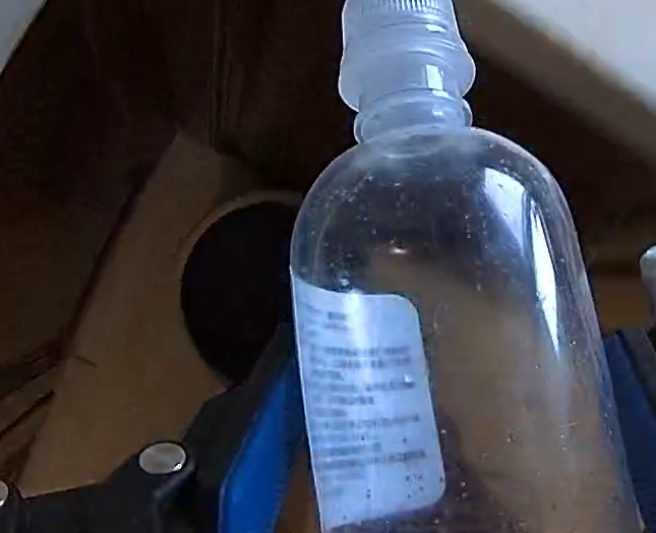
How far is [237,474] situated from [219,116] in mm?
604

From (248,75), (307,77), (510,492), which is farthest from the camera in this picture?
(248,75)

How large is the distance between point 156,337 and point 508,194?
2.851 ft

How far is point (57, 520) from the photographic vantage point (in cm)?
8.0

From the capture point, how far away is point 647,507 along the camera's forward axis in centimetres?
8.2

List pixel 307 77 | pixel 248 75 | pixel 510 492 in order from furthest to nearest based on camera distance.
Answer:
1. pixel 248 75
2. pixel 307 77
3. pixel 510 492

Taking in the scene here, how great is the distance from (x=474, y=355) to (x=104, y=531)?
58 mm

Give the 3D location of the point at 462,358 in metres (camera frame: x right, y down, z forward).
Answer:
(0.020, 0.014, 0.091)

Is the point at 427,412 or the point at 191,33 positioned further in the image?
the point at 191,33

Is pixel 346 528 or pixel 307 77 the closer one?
pixel 346 528

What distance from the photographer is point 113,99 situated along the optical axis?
47.8 centimetres

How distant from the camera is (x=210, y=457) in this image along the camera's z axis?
8.7 centimetres

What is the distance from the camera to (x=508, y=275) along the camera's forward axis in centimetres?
9.4

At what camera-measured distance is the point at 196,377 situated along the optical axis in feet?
3.02

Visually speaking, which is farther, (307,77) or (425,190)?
(307,77)

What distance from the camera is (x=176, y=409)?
914 millimetres

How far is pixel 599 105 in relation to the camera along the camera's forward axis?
0.764 feet

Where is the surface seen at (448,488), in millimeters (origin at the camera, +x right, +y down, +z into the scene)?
(16, 33, 87)

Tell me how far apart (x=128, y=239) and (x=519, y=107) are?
2.389 feet

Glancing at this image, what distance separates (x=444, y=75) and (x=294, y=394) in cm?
7.0

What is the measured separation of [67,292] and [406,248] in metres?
0.68

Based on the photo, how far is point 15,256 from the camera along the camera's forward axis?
0.43 metres

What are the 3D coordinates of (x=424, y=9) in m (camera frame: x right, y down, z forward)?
(0.020, -0.055, 0.126)
